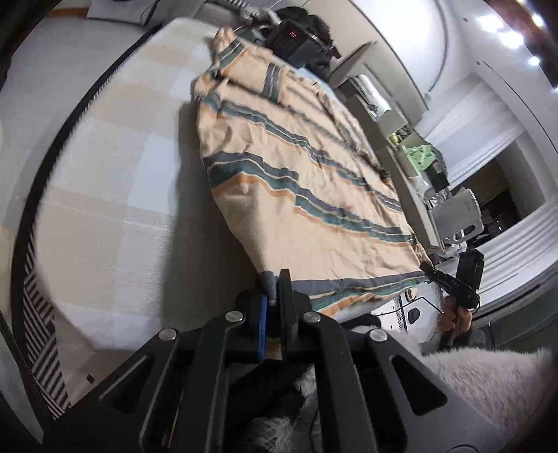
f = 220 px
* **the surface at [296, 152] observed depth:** 12.1 inches
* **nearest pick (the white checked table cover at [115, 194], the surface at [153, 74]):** the white checked table cover at [115, 194]
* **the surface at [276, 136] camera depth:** 11.2 inches
